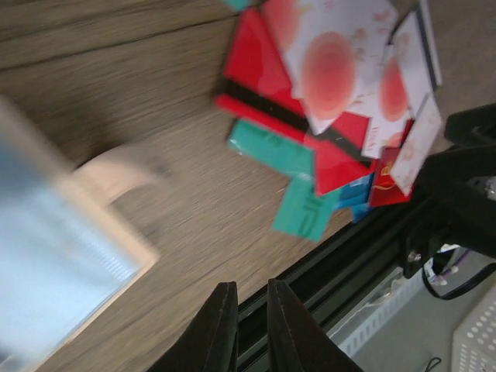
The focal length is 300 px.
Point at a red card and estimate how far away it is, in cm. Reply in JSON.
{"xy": [256, 92], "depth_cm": 17.1}
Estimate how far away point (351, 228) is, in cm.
28.0
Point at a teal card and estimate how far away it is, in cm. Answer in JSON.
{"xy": [304, 215], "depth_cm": 22.9}
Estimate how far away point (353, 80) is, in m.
0.21
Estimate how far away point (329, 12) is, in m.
0.18
